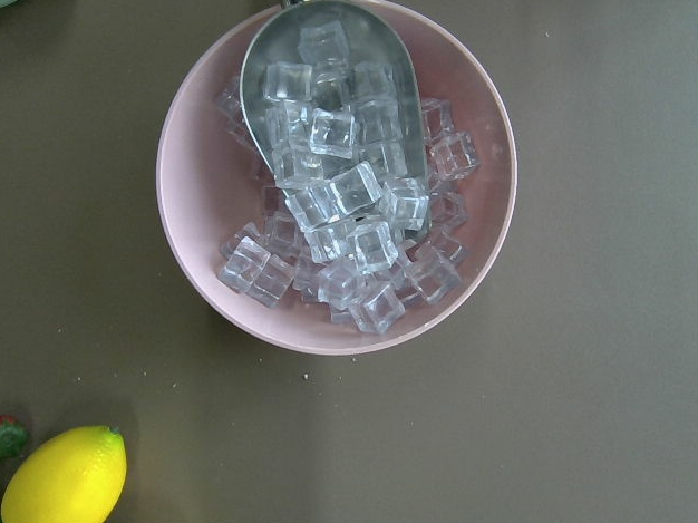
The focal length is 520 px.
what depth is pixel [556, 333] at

The camera is separated from pixel [556, 333] by 37.0 centimetres.

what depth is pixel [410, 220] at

The camera is separated from pixel [410, 220] by 29.1 centimetres.

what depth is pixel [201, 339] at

The camera is separated from pixel [201, 339] by 38.5 centimetres.

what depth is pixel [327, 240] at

The camera is separated from pixel [327, 240] by 29.7 centimetres.

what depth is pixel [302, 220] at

The camera is separated from pixel [302, 220] by 30.0 centimetres.

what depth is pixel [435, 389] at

The camera is separated from pixel [435, 389] by 37.4 centimetres.

